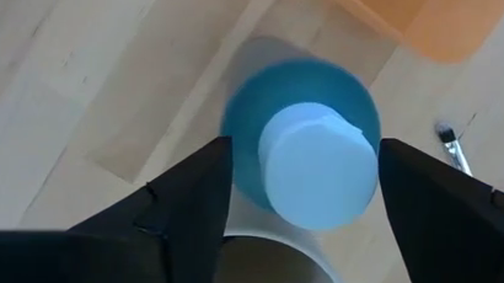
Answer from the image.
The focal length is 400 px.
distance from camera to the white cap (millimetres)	90
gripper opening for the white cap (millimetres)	27
